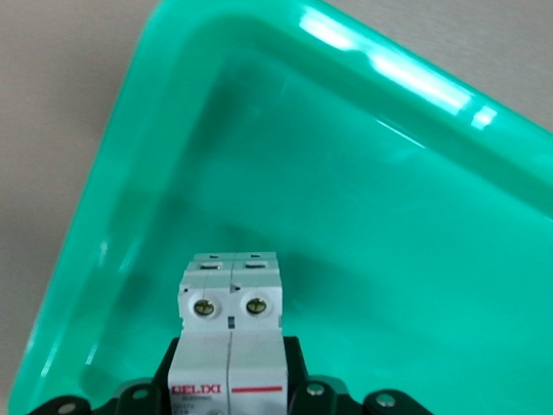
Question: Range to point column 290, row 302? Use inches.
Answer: 7.6 in.

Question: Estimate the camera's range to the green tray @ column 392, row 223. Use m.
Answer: 0.177 m.

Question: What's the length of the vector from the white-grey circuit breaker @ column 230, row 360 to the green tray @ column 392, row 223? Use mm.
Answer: 93 mm.

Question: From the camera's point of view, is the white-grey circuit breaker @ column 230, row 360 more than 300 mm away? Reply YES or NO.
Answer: NO.

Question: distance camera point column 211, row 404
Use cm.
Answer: 12.2 cm.

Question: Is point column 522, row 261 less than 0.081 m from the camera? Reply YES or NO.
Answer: NO.

